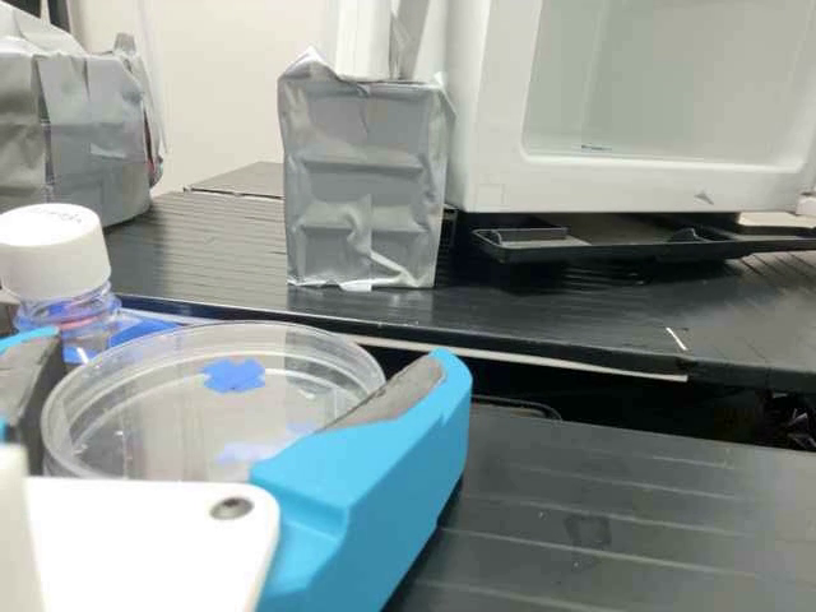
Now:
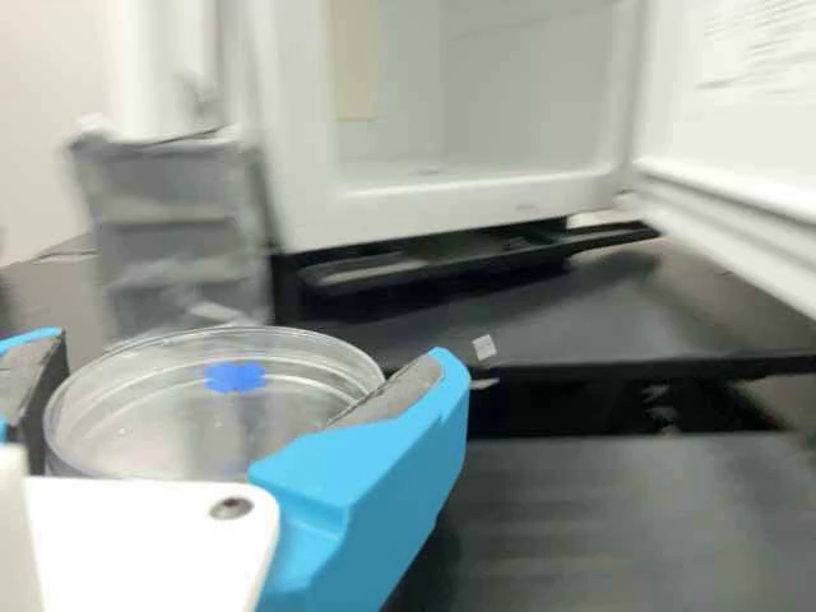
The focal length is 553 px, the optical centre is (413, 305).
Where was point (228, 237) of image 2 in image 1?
[414, 189]
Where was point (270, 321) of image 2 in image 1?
[433, 282]
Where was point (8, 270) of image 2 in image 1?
[160, 198]
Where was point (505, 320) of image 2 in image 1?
[692, 316]
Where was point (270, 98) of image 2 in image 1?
[473, 47]
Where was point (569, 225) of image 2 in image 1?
[744, 222]
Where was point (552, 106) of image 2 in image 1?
[734, 91]
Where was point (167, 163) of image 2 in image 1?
[372, 104]
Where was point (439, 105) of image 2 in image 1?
[589, 80]
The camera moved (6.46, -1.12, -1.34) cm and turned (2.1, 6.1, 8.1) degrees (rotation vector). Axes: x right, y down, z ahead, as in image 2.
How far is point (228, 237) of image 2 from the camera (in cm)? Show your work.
In image 1: (414, 189)
Lens distortion: small
Without the rotation = (414, 189) rotated by (-2.1, -6.1, -8.1) degrees = (340, 214)
Disparity in x = 340 - 228 = 112 px
Pixels from centre = 340 - 413 = -73 px
Depth = (focal length * move right - pixels from centre * move ahead) / disparity = (553 * 6.46 - (-73) * (-1.34)) / 112 = (3572.38 - 97.82) / 112 = 3474.56 / 112 = 31.0 cm
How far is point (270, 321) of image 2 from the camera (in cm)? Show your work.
In image 1: (433, 282)
Lens distortion: small
Without the rotation = (433, 282) rotated by (-2.1, -6.1, -8.1) degrees = (372, 304)
Disparity in x = 372 - 270 = 102 px
Pixels from centre = 372 - 413 = -41 px
Depth = (focal length * move right - pixels from centre * move ahead) / disparity = (553 * 6.46 - (-41) * (-1.34)) / 102 = (3572.38 - 54.94) / 102 = 3517.44 / 102 = 34.5 cm
